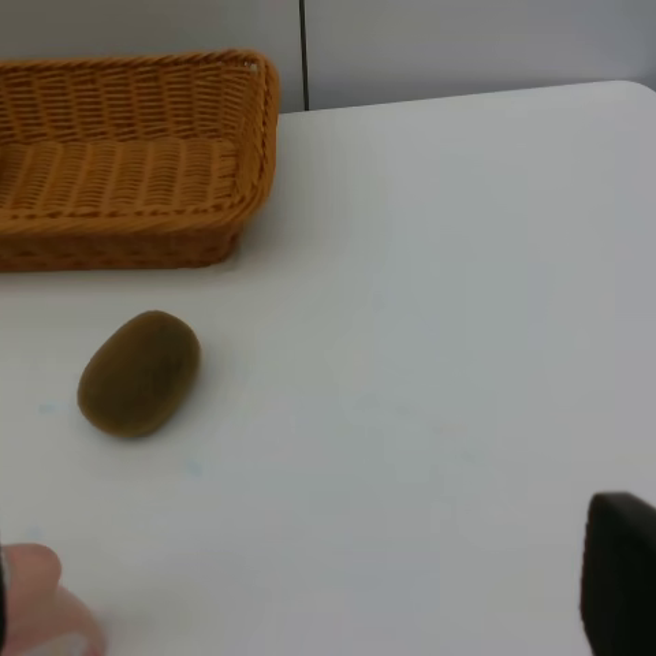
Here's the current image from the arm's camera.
1. The pink bottle at pixel (51, 622) gets reached by a sideways scan starting at the image centre if the scan goes which way, right or left?
left
2. Sliding the orange-tan basket at pixel (133, 163) straight sideways out of the frame, which way is the shorter trip, left or right?
left
